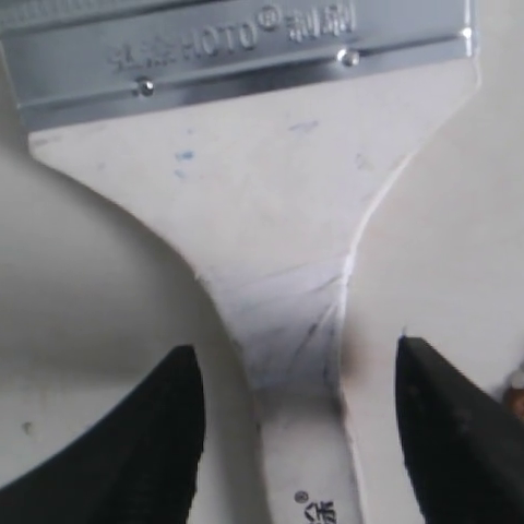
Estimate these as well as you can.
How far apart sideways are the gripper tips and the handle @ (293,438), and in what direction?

Left: 0.1 cm

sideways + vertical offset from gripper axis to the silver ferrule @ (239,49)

Left: 1.2 cm, up: 6.9 cm

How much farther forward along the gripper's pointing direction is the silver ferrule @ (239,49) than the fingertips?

1.0 cm

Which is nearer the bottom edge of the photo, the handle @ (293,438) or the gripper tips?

The handle @ (293,438)

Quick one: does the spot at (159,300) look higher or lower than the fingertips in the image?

Higher

